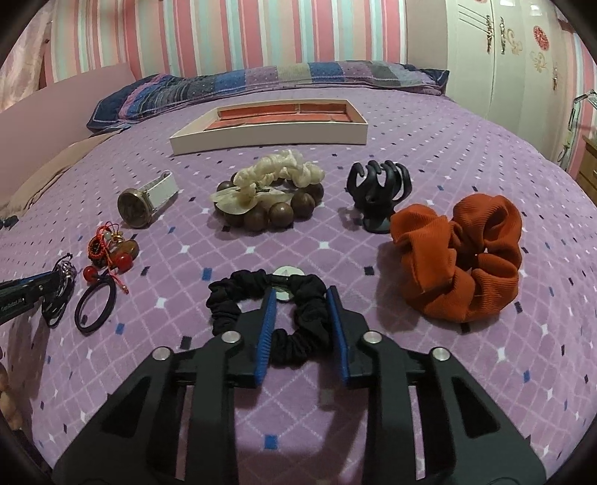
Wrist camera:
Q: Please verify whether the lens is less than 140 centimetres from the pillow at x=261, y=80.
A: Yes
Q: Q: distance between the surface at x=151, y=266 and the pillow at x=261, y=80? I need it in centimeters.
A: About 112.0 centimetres
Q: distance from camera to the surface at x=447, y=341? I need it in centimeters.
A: About 9.5 centimetres
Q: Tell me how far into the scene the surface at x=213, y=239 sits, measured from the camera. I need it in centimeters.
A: About 17.1 centimetres
